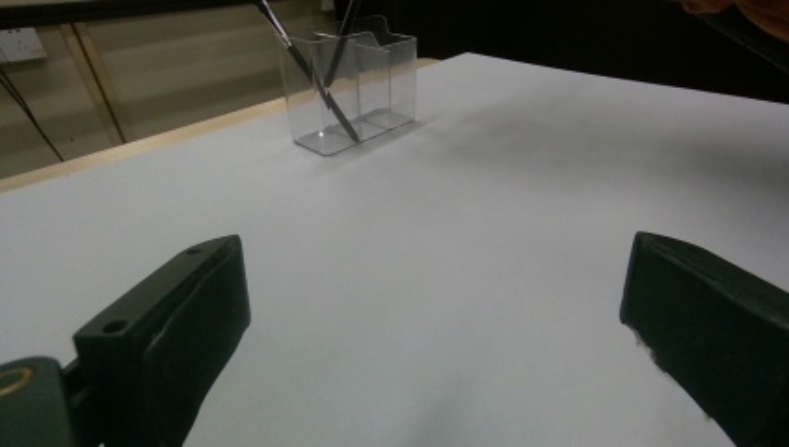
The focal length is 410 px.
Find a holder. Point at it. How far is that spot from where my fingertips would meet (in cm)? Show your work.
Where the fingertips would meet: pixel (429, 251), depth ≈ 11.4 cm
Holder: pixel (358, 86), depth ≈ 36.3 cm
Forward = object depth − fingertip depth = 36.3 − 11.4 = 24.9 cm
Right of the fingertips ≈ -4.3 cm
Down from the fingertips ≈ -13.1 cm
Straight-line distance = √(forward² + right² + down²) = √(24.9² + (-4.3)² + (-13.1)²) = 28.5 cm
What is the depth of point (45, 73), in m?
1.109
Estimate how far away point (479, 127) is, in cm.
42.6
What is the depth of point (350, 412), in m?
0.171
